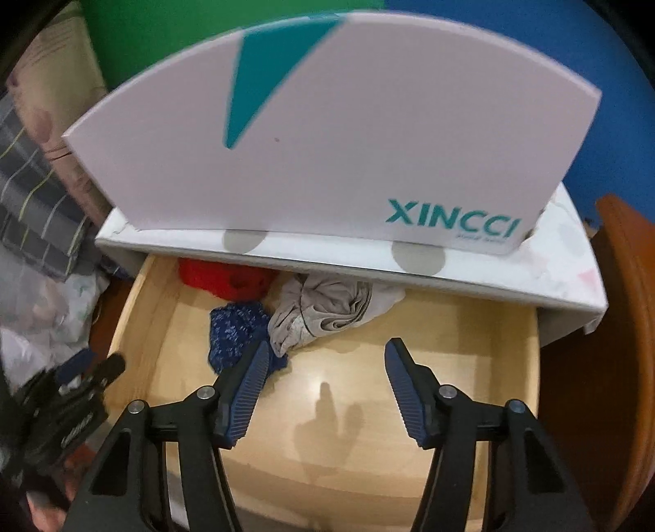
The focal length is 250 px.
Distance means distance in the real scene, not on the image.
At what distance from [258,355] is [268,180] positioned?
8.8cm

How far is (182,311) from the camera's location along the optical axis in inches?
11.73

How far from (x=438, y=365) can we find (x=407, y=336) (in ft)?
0.16

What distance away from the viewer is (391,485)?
187mm

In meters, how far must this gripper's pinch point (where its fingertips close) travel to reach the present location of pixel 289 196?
0.08

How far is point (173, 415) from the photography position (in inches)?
2.58

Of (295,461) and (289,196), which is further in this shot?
(295,461)

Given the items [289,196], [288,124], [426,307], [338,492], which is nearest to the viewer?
[288,124]

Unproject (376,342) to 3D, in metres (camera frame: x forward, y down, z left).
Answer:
(0.260, 0.068, -0.055)

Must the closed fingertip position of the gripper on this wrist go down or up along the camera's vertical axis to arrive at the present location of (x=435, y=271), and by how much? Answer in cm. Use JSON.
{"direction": "up", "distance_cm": 4.1}

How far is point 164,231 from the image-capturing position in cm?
17.2

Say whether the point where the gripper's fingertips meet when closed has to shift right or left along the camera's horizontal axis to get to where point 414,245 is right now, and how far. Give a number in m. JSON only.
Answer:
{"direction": "right", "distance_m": 0.053}

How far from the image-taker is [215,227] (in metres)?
0.16

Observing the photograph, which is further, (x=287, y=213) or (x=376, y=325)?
(x=376, y=325)

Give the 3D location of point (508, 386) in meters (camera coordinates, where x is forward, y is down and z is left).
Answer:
(0.172, 0.101, -0.172)

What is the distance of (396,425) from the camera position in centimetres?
21.8

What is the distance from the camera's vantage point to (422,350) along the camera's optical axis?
0.819 ft

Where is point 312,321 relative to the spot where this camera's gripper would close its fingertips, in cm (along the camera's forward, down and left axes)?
(10.2, 0.2, 1.2)

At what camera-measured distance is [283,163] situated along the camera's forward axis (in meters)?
0.11

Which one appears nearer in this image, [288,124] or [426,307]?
[288,124]

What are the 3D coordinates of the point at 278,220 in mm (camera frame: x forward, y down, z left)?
(147, -36, 28)

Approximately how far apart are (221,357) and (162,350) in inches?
4.73

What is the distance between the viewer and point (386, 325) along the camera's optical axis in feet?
0.88

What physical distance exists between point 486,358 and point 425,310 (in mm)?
96

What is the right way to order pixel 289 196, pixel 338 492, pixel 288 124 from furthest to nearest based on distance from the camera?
pixel 338 492, pixel 289 196, pixel 288 124
